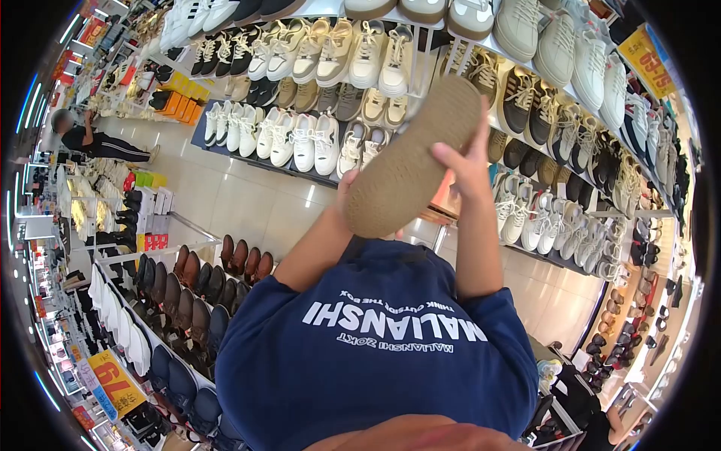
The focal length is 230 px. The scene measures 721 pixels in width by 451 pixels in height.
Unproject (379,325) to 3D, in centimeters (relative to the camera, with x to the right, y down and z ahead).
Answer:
(2.6, 12.1, 25.4)

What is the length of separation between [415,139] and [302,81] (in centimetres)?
62.3

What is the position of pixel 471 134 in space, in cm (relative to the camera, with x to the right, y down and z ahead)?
(15.8, -12.3, 27.8)

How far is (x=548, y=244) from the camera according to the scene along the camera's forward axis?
83.2cm

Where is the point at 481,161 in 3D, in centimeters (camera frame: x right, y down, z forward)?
(17.7, -8.8, 28.9)

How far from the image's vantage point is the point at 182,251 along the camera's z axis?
3.624 feet

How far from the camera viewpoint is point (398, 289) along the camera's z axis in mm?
332

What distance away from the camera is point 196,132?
1.142 meters

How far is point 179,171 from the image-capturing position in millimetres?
2241

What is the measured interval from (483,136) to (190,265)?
1.483m

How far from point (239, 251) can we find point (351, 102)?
1.280m

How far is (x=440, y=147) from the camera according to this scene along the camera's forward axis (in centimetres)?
27.1

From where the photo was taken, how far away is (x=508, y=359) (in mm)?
204

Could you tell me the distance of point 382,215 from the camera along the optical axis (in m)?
0.324

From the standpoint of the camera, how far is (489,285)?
0.360 metres

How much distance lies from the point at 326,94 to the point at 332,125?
7.25 inches
